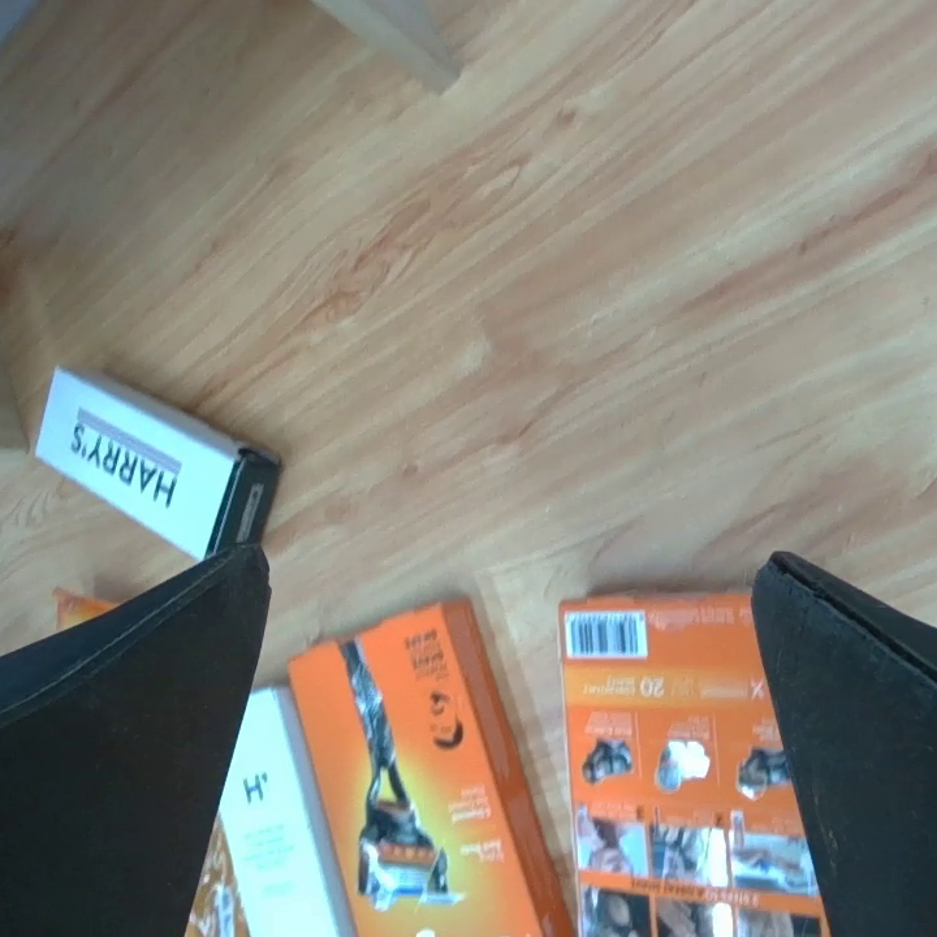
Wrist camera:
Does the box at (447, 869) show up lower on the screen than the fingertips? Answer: Yes.
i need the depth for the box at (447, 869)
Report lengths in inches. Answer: 14.8 inches.
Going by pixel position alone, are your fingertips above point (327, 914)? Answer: Yes.
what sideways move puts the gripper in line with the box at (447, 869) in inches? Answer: Left by 1.1 inches.
